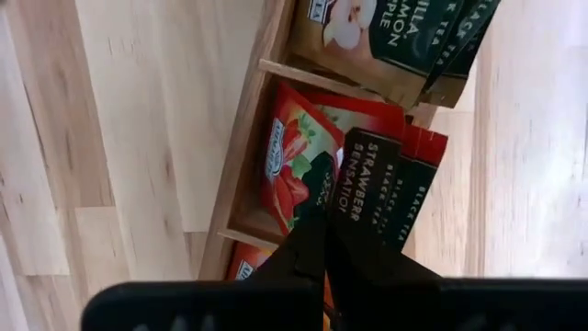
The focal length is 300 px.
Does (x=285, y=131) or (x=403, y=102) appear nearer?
(x=403, y=102)

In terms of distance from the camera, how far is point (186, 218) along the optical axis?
0.629 feet

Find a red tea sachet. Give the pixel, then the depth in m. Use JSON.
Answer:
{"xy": [299, 165], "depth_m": 0.125}

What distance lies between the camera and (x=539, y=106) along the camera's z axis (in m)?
0.16

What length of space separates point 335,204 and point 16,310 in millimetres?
260

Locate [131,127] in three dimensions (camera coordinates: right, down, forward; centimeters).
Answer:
(-10.2, -2.3, 18.1)

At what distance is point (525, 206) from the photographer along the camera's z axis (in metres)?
0.17

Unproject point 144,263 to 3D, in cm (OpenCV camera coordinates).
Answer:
(-10.5, 6.6, 20.1)

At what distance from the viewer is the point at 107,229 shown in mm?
198

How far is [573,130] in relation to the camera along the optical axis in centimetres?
16.2

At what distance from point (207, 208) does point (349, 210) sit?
0.11 m

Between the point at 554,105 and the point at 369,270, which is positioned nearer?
the point at 369,270

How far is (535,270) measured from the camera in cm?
18.1

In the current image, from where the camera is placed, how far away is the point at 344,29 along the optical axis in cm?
11.5

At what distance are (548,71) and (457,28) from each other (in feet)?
0.34

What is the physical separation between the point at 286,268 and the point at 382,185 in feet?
0.20

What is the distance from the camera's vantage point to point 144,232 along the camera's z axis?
196 millimetres
